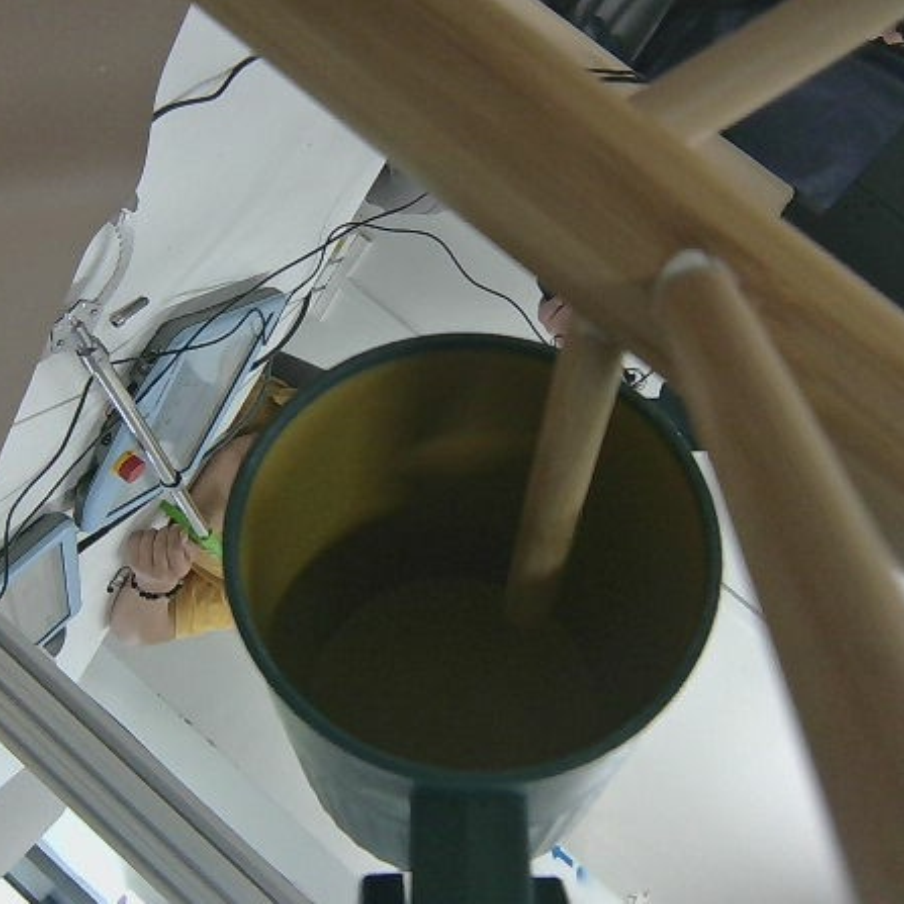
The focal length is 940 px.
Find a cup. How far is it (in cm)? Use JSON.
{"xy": [456, 733], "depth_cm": 18.6}
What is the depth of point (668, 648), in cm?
16.3
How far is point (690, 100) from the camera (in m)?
0.120
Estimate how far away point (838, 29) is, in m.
0.121
